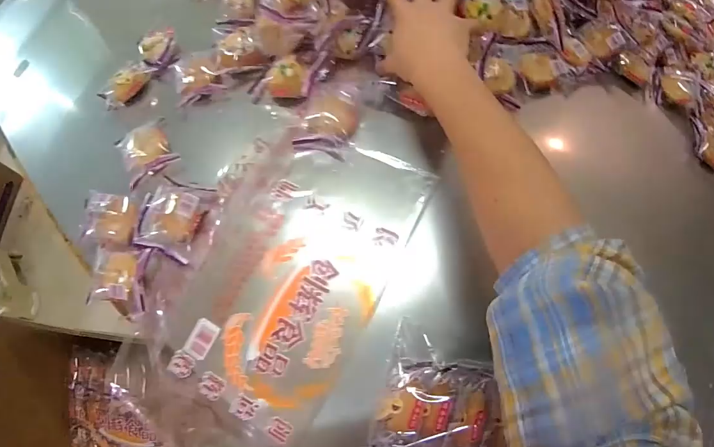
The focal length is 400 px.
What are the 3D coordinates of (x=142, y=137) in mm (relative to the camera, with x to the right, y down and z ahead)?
(-267, -109, 432)

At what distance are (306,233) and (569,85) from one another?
1.289ft

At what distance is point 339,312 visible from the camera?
0.378m

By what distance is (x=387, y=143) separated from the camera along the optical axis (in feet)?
1.469

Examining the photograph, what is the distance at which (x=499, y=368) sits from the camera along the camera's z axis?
22.6 centimetres

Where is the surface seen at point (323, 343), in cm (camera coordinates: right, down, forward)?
(-3.2, 11.6, 36.8)

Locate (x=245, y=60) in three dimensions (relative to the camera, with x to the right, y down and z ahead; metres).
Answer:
(-0.149, -0.222, 0.488)

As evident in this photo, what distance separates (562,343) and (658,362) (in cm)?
6.1

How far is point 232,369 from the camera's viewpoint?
368mm

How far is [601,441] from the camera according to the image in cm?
15.0

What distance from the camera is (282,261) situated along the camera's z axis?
399 millimetres

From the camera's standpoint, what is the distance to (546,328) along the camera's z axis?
19.2 cm

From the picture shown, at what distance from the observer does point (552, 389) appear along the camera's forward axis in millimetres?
179

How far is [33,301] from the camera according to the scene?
1030 mm
